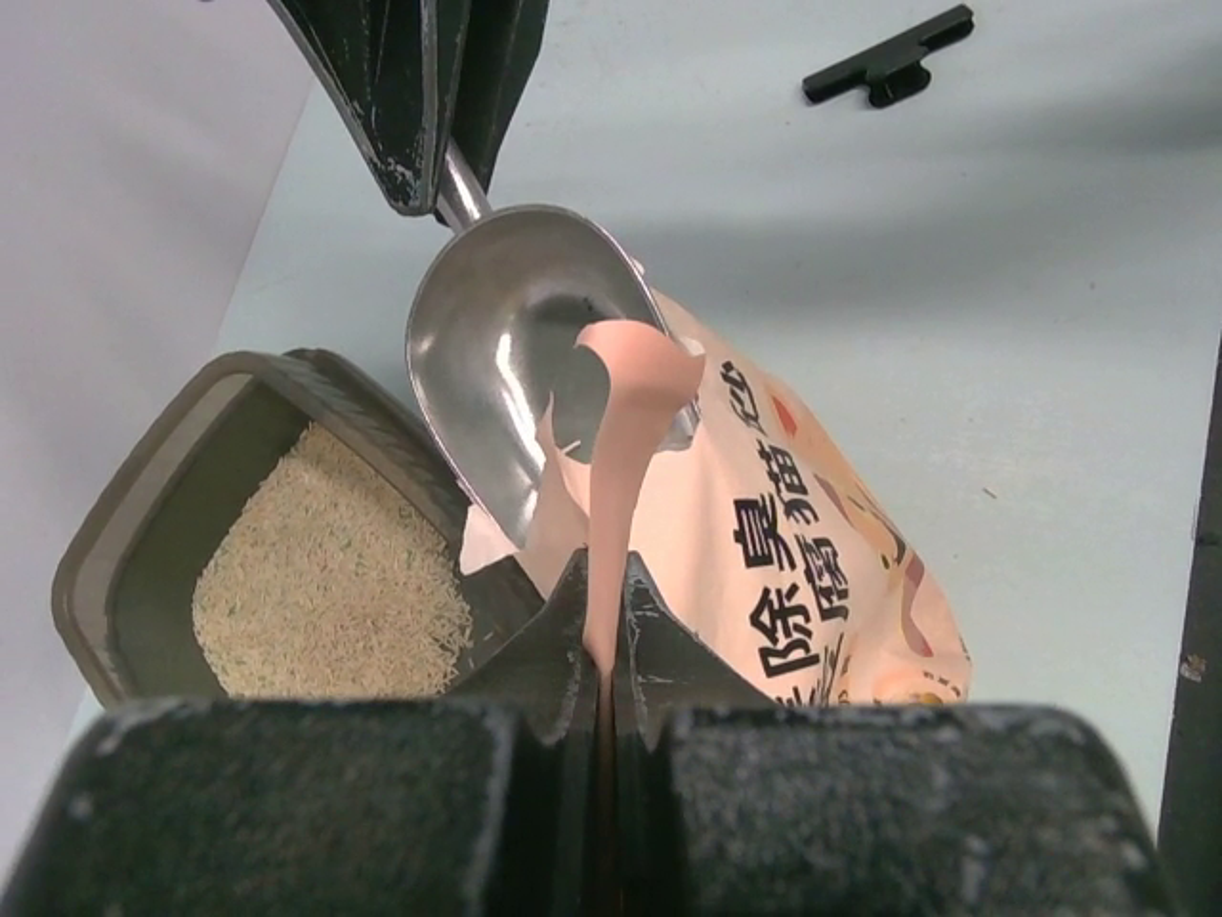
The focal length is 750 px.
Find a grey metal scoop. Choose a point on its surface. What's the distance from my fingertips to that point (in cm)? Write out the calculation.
Where the fingertips would meet: pixel (608, 553), depth: about 14.9 cm
Grey metal scoop: pixel (510, 291), depth: about 23.8 cm
Ahead = object depth - fingertip depth = 23.8 - 14.9 = 8.9 cm
Right of the fingertips: about -3.2 cm
Down from the fingertips: about -7.3 cm
Total distance = sqrt(ahead^2 + right^2 + down^2) = sqrt(8.9^2 + (-3.2)^2 + (-7.3)^2) = 11.9 cm
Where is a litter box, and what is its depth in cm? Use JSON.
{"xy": [138, 554], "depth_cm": 50.9}
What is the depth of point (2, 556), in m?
0.532
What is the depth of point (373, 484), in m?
0.526
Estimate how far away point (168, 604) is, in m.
0.542
